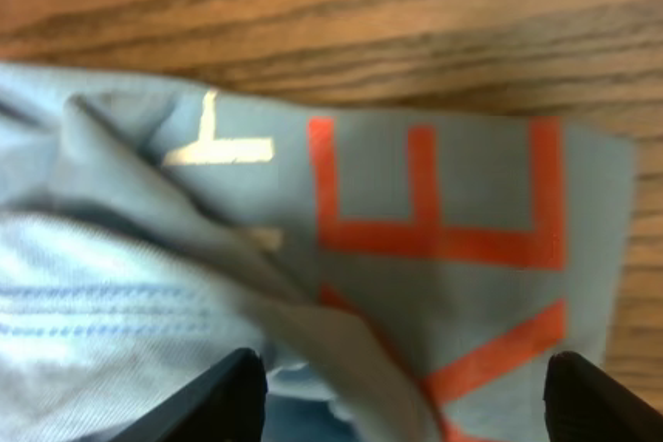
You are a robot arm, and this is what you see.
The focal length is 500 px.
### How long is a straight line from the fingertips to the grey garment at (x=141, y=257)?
0.065 metres

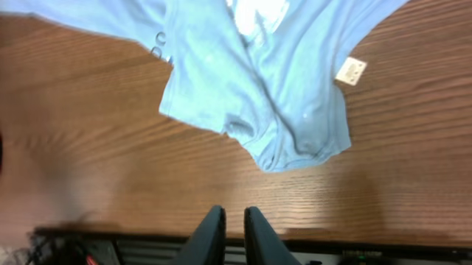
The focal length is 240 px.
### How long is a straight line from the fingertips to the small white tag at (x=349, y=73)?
0.236 metres

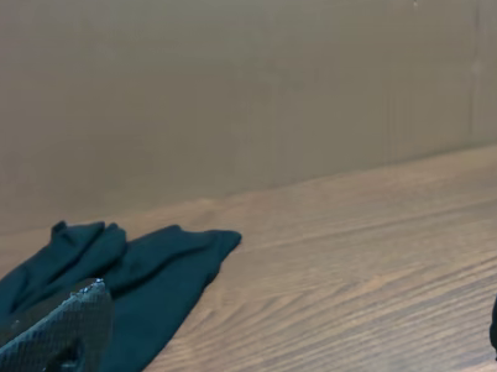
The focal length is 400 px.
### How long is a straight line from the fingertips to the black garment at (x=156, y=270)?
0.401 metres

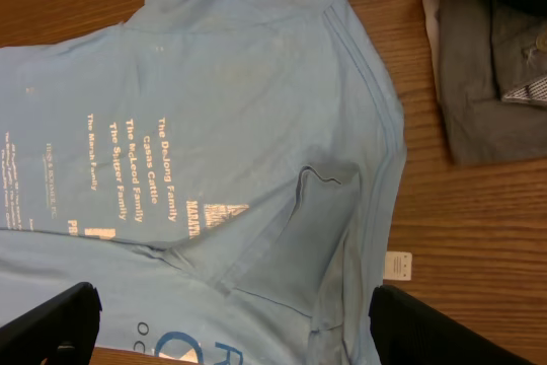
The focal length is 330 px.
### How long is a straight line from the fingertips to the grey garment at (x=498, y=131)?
0.252 metres

